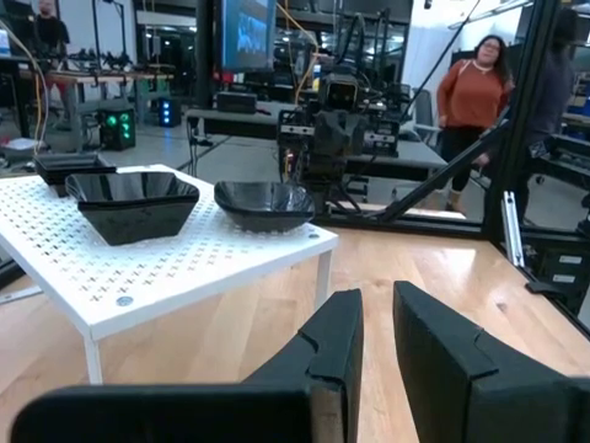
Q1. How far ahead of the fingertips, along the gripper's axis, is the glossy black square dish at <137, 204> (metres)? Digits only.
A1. 0.184

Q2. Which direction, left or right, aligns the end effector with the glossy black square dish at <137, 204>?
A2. left

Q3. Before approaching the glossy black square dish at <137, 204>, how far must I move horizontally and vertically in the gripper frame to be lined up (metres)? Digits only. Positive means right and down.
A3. -0.158, 0.030

